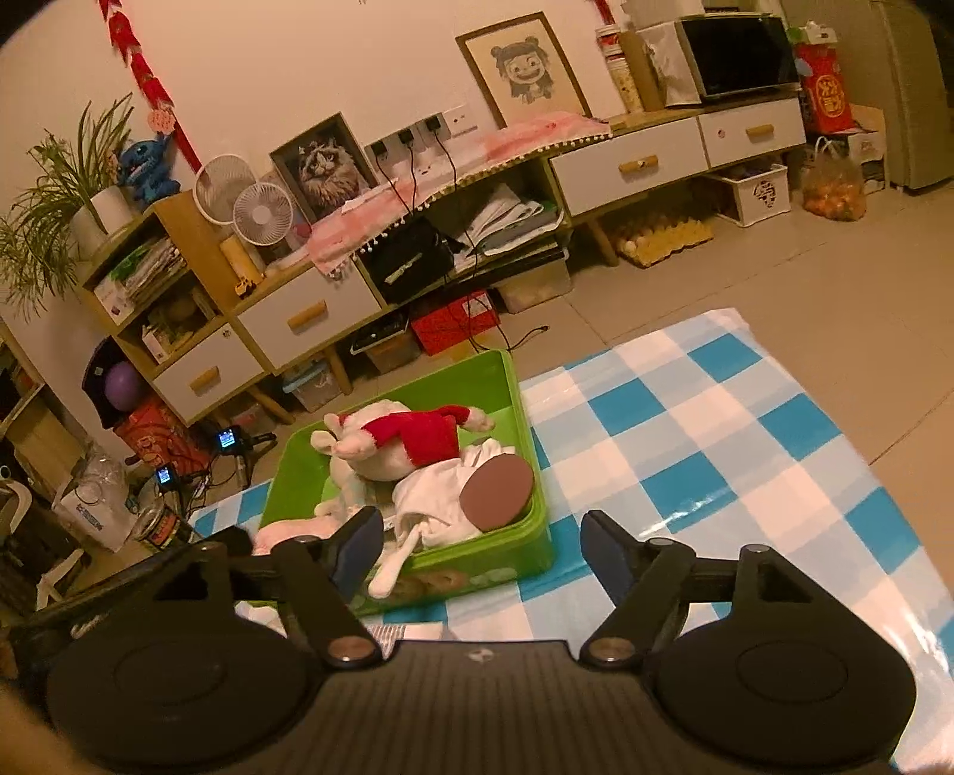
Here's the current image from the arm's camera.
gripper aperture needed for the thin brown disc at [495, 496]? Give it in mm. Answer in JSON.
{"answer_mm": 50}
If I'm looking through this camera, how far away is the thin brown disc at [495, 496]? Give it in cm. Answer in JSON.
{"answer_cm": 26.8}
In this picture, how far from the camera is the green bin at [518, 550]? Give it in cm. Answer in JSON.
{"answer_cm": 26.4}
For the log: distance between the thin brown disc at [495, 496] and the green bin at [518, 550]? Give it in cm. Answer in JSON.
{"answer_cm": 3.7}
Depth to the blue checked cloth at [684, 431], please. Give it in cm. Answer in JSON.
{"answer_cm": 32.4}
